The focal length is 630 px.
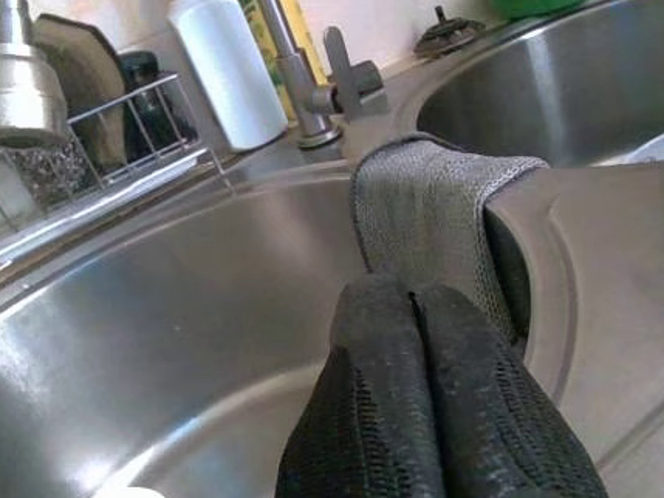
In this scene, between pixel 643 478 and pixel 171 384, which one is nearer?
pixel 643 478

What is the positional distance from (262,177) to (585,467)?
434 millimetres

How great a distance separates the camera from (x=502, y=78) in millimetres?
574

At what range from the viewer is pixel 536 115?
0.581 m

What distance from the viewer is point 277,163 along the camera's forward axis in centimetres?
49.2

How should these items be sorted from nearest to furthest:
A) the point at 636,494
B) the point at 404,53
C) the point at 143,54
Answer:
the point at 636,494 < the point at 143,54 < the point at 404,53

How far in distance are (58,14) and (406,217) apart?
32.5 centimetres

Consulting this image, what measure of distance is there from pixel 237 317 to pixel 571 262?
297 millimetres

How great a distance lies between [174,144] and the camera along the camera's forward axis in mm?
490

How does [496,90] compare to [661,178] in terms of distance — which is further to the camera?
[496,90]

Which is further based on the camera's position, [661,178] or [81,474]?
[81,474]

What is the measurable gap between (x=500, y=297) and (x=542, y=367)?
0.126 meters

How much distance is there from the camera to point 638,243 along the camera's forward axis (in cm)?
23.0

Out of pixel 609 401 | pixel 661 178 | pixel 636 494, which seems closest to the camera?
pixel 636 494

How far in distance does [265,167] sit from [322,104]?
6.8 centimetres

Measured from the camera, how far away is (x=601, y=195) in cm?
27.4

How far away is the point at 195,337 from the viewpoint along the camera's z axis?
478mm

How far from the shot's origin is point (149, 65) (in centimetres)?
49.9

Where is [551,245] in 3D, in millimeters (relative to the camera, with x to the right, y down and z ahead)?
(91, -2, 254)

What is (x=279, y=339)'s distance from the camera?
1.602ft

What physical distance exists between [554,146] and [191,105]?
335 millimetres

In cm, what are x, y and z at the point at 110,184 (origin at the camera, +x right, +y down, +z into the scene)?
(-16.5, -4.8, 47.5)

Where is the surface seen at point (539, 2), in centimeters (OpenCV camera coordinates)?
(20.3, -24.3, 59.8)
